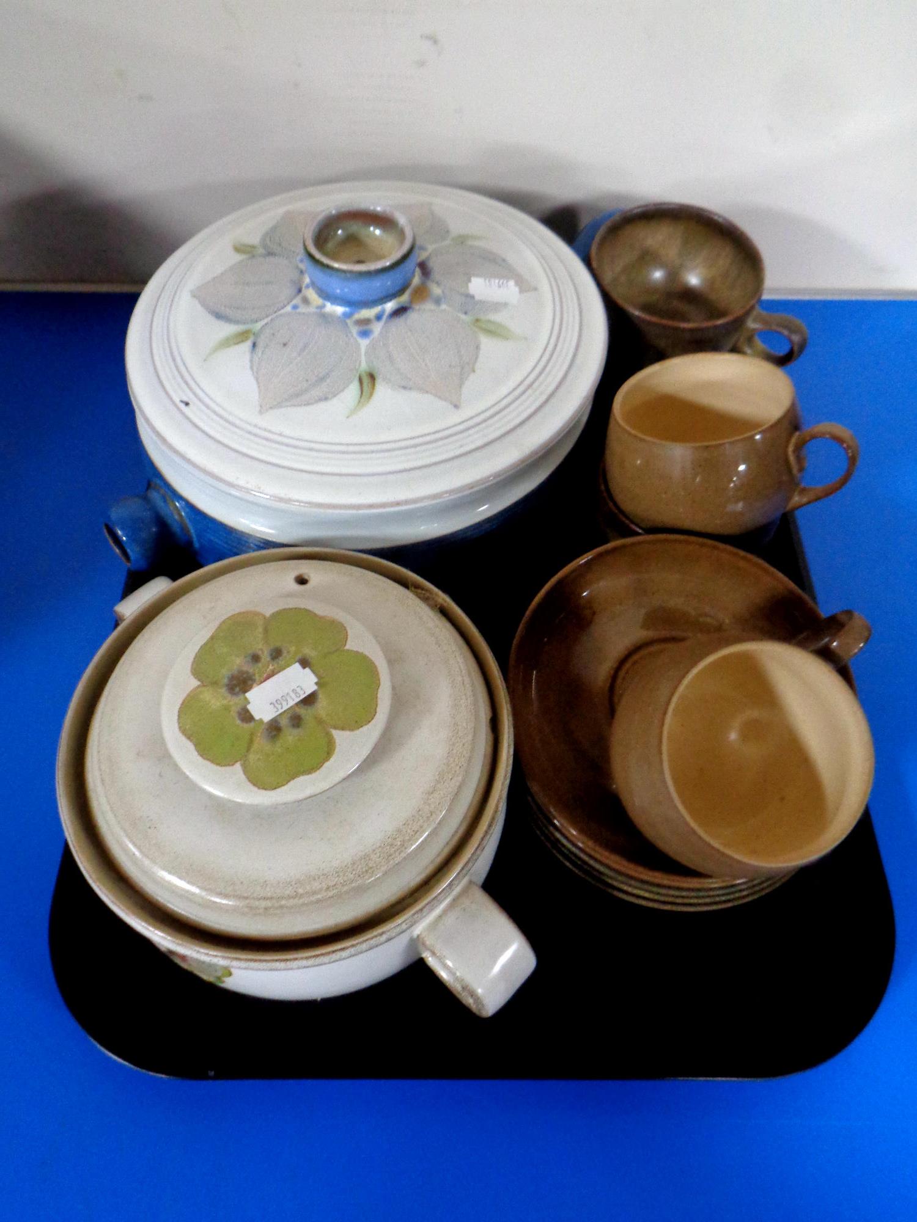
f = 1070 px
Operator: Tell me the distance from the camera to the black tray.
Robot: approx. 39.2cm
Operator: Estimate the distance from the camera to the stacked saucer at x=583, y=688.
Robot: approx. 41.0cm
Operator: From the camera's viewpoint, is pixel x=16, y=908 closer in than pixel x=372, y=142? (Y/N)
Robot: Y
